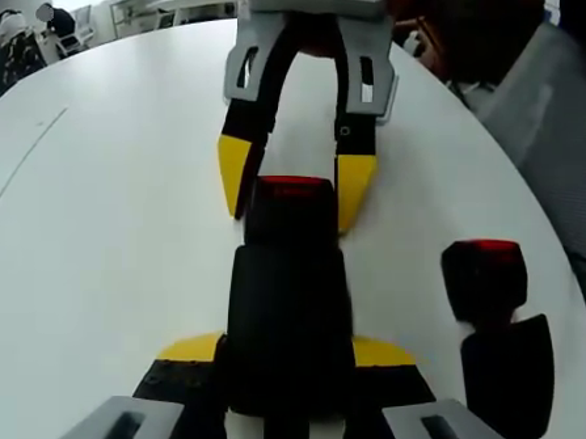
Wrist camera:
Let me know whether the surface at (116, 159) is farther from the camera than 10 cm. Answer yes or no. yes
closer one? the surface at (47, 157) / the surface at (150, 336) the surface at (150, 336)
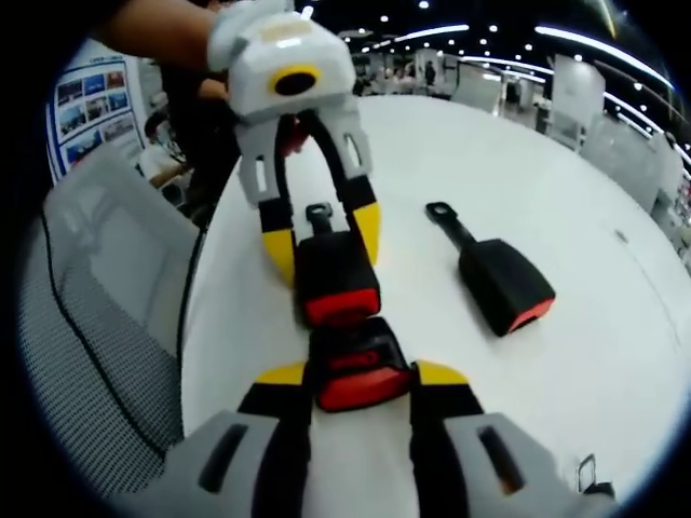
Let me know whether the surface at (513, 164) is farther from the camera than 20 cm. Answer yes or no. yes
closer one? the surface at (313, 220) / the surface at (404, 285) the surface at (404, 285)
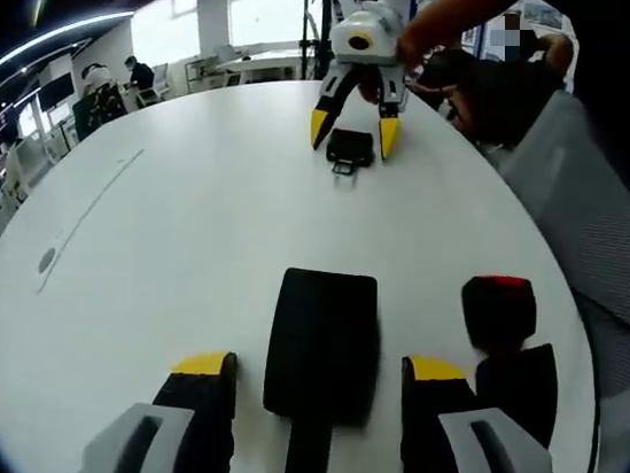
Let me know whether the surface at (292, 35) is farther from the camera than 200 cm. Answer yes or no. yes
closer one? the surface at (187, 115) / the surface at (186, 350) the surface at (186, 350)
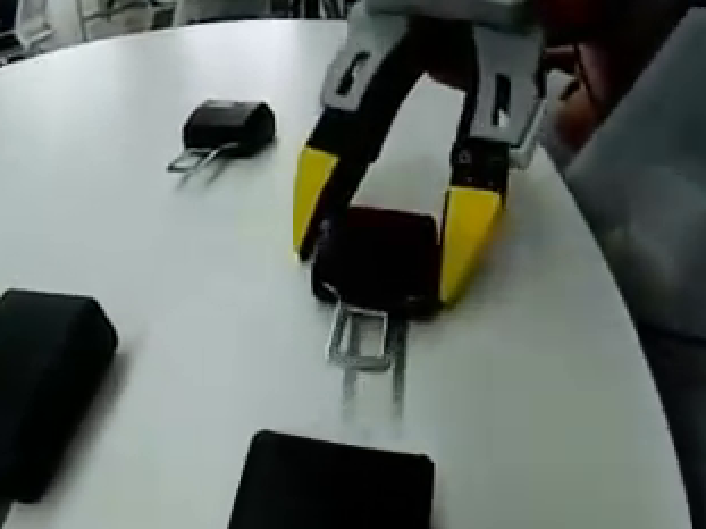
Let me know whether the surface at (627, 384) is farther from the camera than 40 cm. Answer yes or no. no
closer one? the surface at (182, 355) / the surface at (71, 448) the surface at (71, 448)
